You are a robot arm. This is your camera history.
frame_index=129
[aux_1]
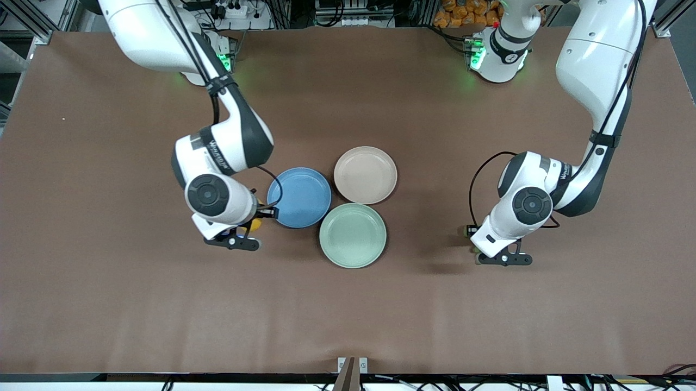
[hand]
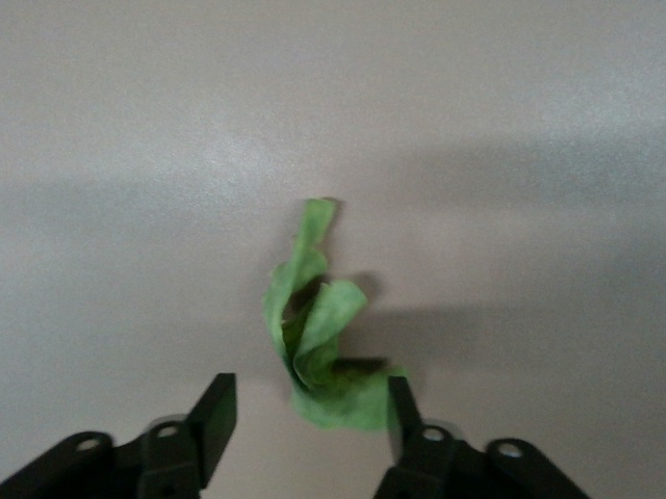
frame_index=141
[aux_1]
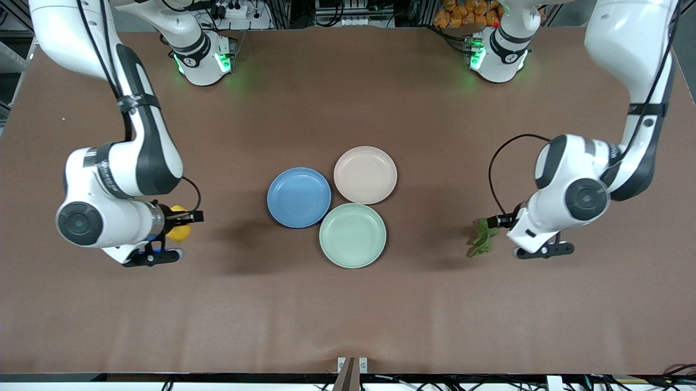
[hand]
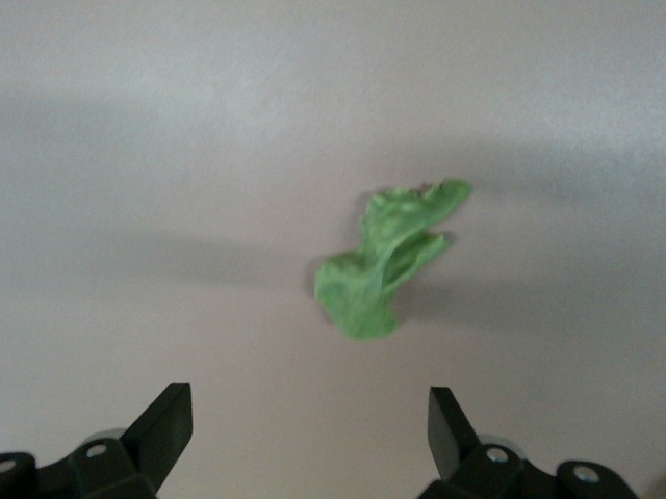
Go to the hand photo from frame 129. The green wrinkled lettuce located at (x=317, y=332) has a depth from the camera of 19.5 cm.
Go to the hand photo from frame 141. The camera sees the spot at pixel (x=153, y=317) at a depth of 32.5 cm.
